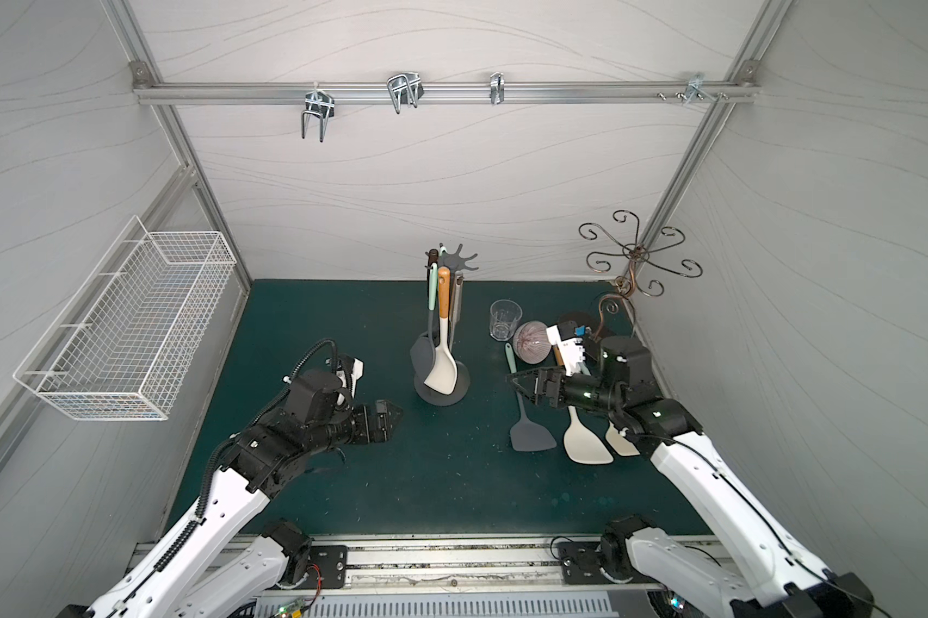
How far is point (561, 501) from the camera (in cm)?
83.1
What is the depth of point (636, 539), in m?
0.639
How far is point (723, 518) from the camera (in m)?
0.449
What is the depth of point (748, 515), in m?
0.444
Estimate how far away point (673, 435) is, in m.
0.519
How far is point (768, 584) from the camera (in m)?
0.408
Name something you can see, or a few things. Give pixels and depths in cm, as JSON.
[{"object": "steel turner metal handle", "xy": [457, 283], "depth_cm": 70.6}, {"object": "grey utensil rack stand", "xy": [455, 261], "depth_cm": 71.5}, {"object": "clear drinking glass", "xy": [505, 313], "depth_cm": 110.4}, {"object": "bronze scroll hook stand", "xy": [629, 246], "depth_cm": 86.7}]
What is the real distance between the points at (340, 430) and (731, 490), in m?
0.509
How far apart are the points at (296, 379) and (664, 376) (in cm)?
99.3
